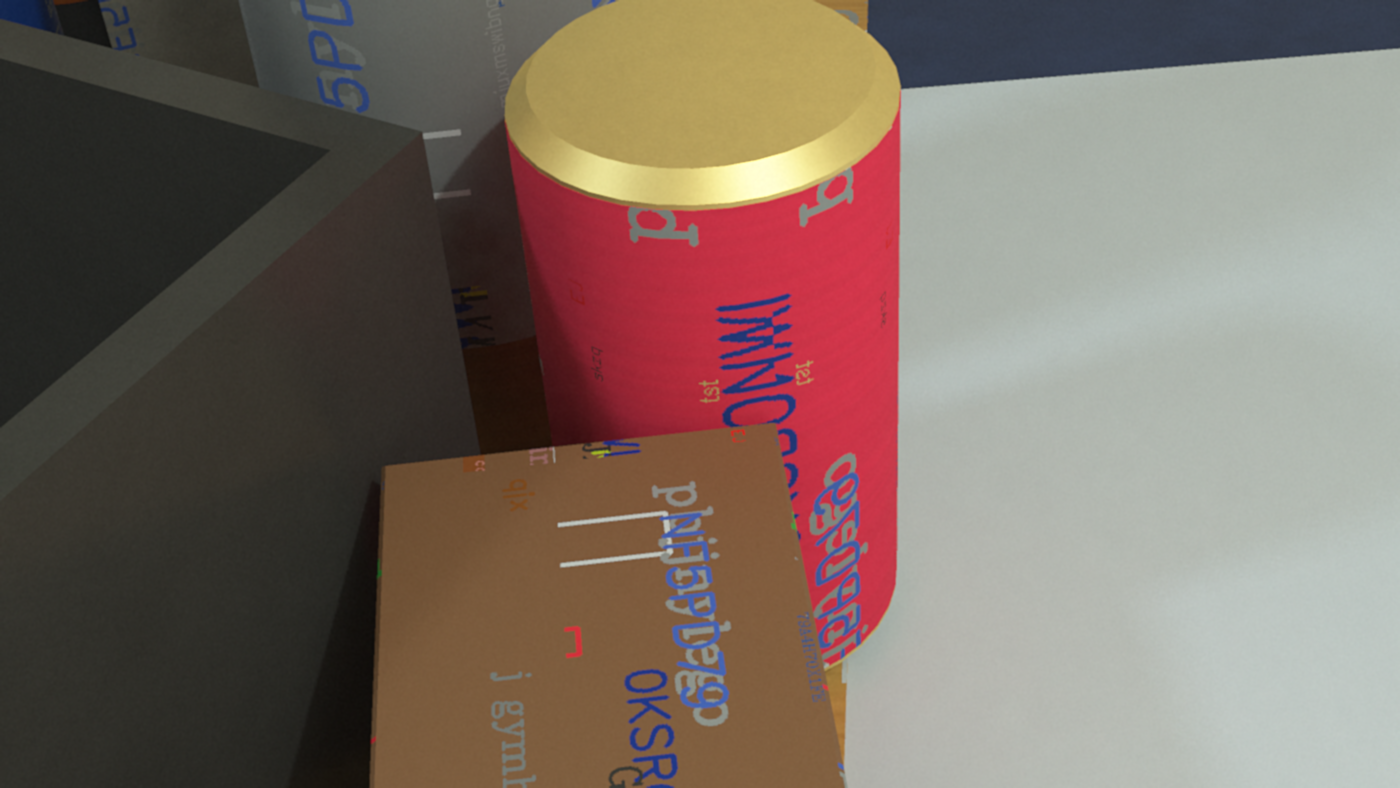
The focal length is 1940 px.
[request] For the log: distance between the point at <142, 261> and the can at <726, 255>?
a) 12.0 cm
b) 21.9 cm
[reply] a
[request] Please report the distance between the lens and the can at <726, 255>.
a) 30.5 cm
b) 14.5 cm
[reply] a
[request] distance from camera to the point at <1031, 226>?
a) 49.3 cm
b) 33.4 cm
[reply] a
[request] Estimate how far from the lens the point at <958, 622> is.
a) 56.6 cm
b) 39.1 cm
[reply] b
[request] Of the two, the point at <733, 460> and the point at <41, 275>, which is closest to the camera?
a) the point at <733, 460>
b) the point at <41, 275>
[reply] a
